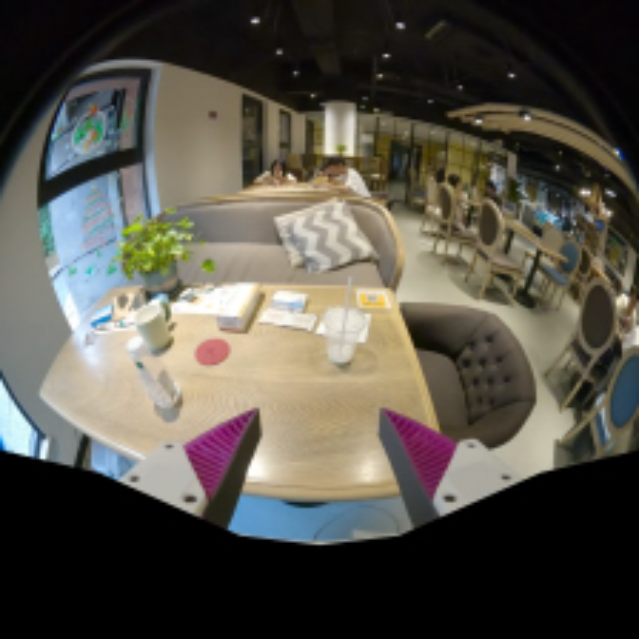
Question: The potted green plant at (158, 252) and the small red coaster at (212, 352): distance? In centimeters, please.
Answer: 38.7 centimeters

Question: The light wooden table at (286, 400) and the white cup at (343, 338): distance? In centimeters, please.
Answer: 16.9 centimeters

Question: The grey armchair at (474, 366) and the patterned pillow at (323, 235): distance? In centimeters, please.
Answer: 101.3 centimeters

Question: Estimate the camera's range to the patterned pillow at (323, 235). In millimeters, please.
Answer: 1339 millimeters

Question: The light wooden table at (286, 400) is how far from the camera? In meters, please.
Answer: 0.464 meters

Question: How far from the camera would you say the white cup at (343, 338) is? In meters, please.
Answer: 0.503 meters

